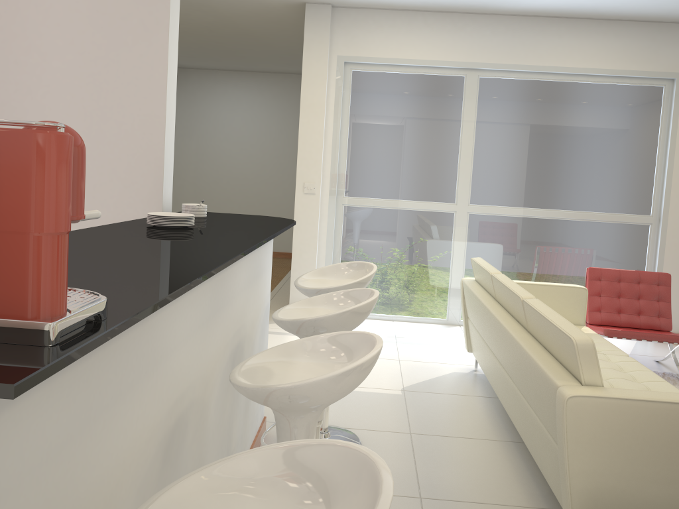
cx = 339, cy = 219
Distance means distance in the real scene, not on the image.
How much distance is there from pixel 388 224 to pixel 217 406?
411 cm

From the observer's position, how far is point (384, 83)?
19.8ft

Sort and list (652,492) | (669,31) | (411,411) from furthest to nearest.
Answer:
(669,31) → (411,411) → (652,492)

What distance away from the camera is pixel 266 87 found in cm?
1012

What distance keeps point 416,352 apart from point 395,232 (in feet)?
4.76

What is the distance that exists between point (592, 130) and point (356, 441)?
424 cm

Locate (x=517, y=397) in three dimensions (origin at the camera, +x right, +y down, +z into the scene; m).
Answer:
(0.93, 0.92, 3.05)

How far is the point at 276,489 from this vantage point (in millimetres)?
1086

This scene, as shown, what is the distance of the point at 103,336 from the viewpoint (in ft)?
3.08

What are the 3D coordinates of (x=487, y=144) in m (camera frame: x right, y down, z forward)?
(1.51, -0.78, 6.02)

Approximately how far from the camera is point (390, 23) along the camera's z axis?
592 centimetres

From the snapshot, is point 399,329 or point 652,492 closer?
point 652,492

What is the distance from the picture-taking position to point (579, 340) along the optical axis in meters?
2.25

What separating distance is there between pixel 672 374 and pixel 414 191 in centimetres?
281

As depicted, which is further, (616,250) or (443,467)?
(616,250)

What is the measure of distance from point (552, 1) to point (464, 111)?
1.27 meters

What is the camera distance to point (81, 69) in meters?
3.24

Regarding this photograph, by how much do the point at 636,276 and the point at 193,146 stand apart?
7.47 m

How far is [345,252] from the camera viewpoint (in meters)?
6.17

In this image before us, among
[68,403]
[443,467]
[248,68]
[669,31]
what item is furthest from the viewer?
[248,68]

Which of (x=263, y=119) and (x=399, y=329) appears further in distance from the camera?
(x=263, y=119)

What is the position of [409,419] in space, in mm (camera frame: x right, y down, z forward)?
(437, 1245, 3665)

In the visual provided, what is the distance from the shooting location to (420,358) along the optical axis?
4.94 meters
